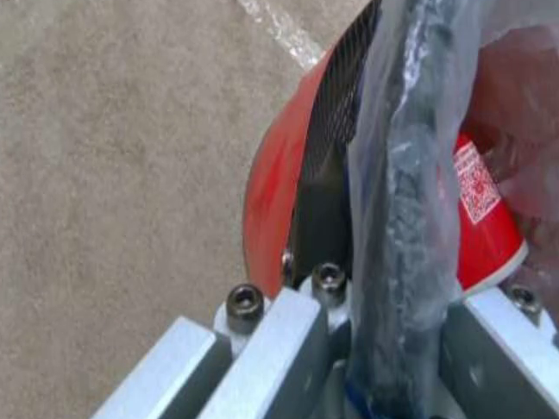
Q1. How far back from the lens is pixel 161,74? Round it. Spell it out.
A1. Forty-nine centimetres

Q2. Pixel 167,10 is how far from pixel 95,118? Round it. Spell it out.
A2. Fourteen centimetres

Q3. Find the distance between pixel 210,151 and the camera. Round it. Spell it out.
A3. Forty-eight centimetres

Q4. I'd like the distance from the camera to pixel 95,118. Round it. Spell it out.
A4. Forty-five centimetres

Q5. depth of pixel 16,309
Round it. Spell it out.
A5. Thirty-nine centimetres

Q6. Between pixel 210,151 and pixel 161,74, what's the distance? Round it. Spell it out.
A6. Nine centimetres

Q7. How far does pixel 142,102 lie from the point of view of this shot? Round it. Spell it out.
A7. Forty-seven centimetres

